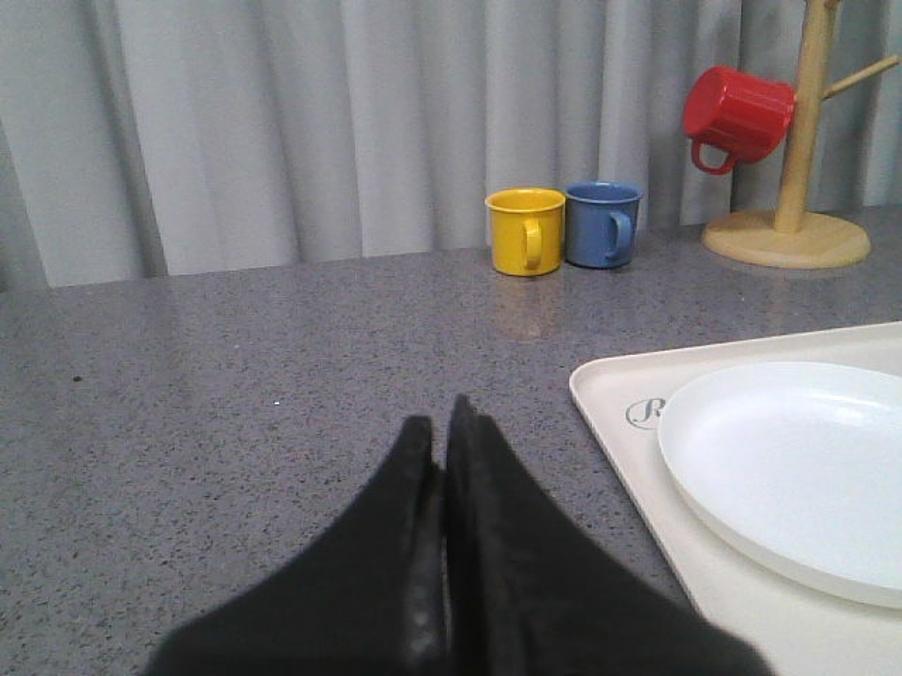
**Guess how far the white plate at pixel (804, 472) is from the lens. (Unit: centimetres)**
37.3cm.

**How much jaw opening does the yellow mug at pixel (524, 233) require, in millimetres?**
66mm.

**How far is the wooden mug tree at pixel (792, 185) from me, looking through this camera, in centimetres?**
67.2cm.

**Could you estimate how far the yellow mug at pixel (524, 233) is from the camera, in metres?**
0.634m.

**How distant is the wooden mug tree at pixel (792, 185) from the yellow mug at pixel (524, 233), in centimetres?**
26.9cm.

